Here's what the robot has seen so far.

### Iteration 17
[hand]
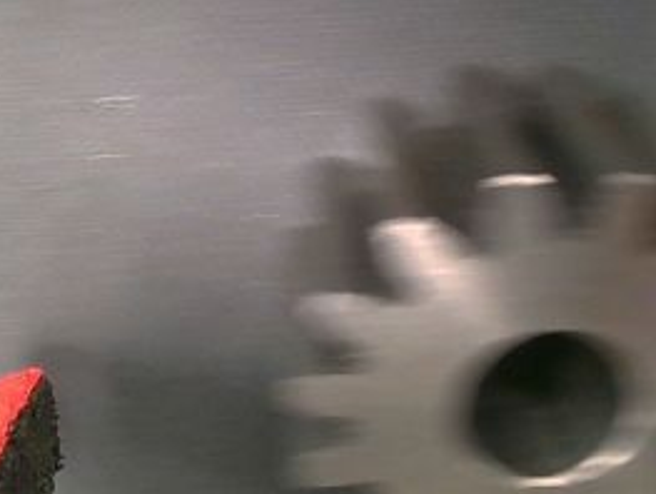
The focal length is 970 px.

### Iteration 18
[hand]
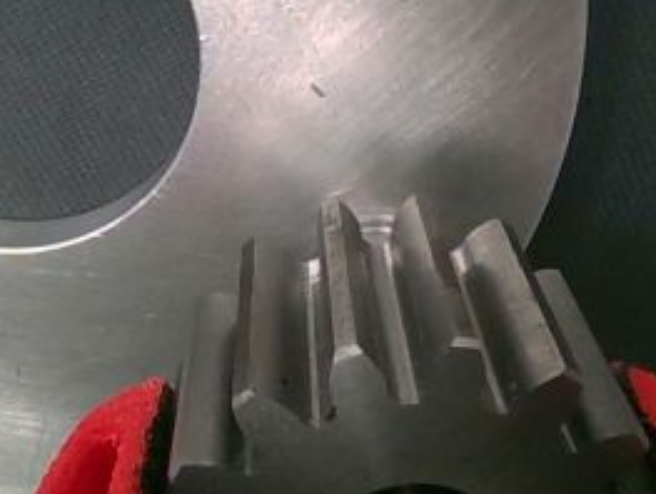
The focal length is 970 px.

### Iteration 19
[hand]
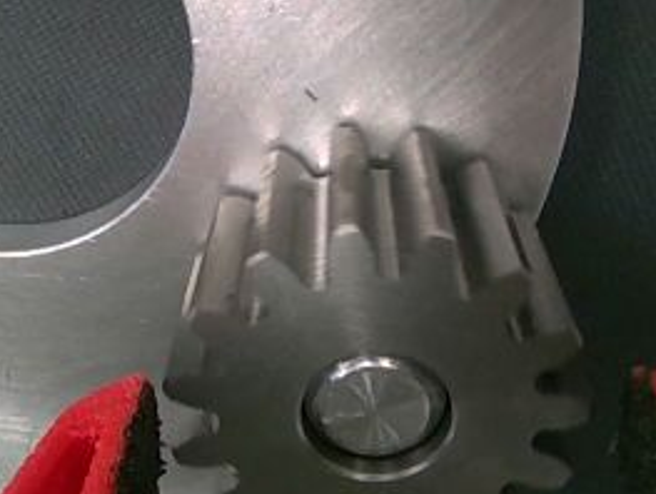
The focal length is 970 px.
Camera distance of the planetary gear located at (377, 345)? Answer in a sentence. That's 4 in.
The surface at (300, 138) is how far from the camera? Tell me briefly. About 4 in.
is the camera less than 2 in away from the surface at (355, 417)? No
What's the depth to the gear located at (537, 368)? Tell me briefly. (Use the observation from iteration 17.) Roughly 3 in.
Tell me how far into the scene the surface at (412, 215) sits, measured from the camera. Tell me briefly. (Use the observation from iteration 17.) Approximately 3 in.
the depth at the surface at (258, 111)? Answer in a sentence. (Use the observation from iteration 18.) It's about 4 in away.
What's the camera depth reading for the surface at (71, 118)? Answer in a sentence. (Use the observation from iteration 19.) The depth is 5 in.
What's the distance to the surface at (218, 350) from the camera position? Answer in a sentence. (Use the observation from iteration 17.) It's 4 in away.
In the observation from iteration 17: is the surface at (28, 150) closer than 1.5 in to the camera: No
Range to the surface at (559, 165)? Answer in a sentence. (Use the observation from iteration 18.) It's roughly 4 in from the lens.
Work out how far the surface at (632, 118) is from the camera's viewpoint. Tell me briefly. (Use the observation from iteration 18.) Estimated at 5 in.
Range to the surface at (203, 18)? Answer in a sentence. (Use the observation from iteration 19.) The camera is 4 in from the surface at (203, 18).
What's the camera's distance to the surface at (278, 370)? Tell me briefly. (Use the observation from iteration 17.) 4 in or so.
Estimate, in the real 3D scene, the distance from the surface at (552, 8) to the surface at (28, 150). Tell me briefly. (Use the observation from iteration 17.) Just about 2 in.
